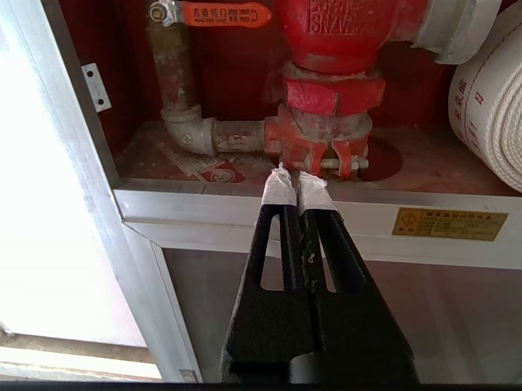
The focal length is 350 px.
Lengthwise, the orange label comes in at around 0.09 metres.
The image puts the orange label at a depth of 0.31 metres.
